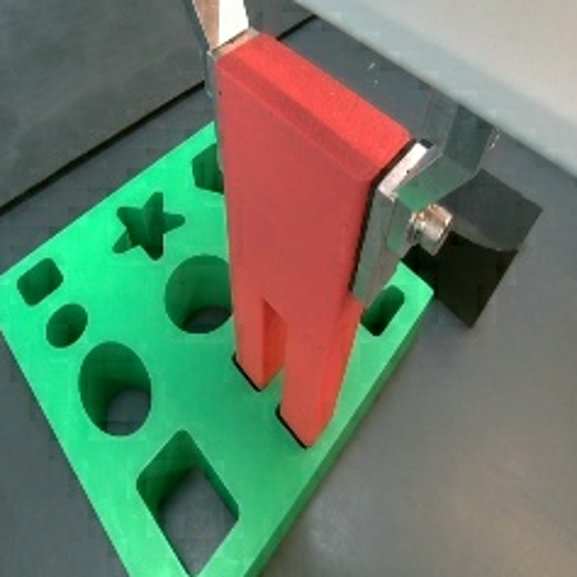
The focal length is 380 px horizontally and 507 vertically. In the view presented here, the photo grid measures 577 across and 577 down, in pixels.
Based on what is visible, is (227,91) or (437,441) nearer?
(227,91)

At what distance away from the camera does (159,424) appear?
8.57 inches

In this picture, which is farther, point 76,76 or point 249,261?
point 76,76

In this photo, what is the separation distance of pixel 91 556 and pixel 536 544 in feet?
0.914

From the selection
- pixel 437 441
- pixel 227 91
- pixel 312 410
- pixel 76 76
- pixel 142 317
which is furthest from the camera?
pixel 76 76

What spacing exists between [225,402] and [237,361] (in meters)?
0.020

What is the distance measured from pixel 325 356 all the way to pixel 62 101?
1.194 feet

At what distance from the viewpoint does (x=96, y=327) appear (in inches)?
9.62

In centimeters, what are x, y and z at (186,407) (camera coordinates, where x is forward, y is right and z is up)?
(22.4, -6.1, -5.3)

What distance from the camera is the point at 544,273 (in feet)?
1.151

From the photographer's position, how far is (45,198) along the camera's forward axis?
0.365m

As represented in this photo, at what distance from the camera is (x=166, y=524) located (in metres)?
0.237

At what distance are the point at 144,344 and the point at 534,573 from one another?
10.39 inches

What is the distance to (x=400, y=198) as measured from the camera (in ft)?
0.338

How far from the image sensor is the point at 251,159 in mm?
133

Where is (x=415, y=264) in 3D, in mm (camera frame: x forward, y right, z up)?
(332, 109, 16)

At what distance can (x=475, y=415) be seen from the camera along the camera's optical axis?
283 millimetres

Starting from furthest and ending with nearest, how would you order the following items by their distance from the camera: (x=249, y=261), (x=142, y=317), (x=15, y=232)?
(x=15, y=232), (x=142, y=317), (x=249, y=261)

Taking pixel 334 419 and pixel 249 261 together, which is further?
pixel 334 419

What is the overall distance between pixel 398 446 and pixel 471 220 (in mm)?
189

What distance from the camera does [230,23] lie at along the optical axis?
0.422 ft

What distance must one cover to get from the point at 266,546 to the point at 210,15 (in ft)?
0.607

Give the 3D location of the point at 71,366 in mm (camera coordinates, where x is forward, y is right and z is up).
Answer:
(231, -135, -36)
